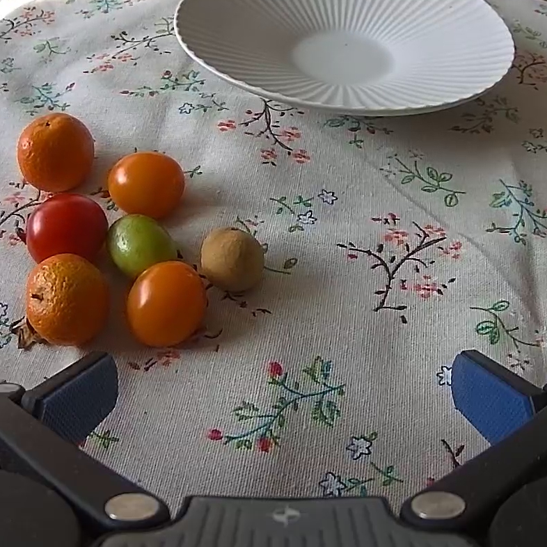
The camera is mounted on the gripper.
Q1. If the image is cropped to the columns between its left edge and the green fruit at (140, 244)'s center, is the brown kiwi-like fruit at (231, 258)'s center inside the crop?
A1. no

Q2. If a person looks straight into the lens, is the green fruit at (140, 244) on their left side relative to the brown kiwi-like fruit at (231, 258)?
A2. no

